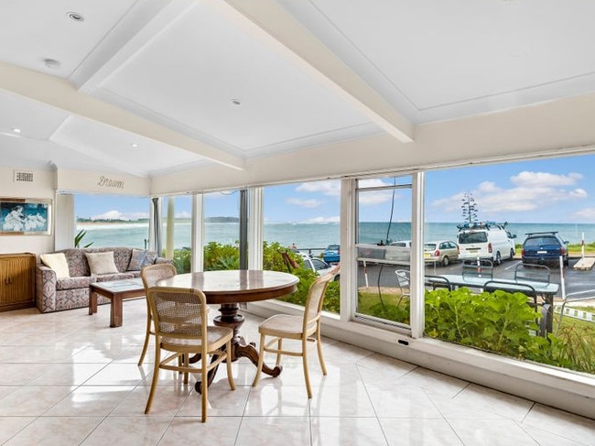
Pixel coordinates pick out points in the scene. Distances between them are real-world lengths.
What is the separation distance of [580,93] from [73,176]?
275 inches

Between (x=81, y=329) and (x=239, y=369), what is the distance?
8.01 feet

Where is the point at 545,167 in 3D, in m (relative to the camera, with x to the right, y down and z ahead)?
(1.99, -0.45, 2.75)

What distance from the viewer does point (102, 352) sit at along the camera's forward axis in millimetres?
3553

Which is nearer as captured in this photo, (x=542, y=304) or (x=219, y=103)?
(x=542, y=304)

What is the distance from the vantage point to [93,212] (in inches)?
276

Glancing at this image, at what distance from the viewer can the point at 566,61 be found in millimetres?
2143

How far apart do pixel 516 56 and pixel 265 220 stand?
3.69 meters

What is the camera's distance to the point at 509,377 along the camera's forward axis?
9.09 feet

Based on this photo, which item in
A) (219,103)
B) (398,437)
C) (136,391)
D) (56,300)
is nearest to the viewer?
(398,437)

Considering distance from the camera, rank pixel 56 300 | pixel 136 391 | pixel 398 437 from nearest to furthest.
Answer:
pixel 398 437
pixel 136 391
pixel 56 300

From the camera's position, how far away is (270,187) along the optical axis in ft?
16.2

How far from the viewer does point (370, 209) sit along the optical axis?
12.7ft

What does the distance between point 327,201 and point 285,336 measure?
7.01ft

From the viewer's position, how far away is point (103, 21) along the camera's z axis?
244 cm

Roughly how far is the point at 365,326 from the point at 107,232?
5959 mm

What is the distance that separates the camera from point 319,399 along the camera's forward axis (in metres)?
2.66

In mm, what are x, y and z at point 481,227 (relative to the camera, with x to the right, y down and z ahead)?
(1686, 42, 3127)

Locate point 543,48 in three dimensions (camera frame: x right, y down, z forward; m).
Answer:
(1.48, -1.05, 2.06)

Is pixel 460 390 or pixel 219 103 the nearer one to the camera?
pixel 460 390

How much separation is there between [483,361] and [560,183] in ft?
5.17

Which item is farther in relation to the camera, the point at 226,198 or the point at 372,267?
the point at 226,198

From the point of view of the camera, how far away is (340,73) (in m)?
2.39
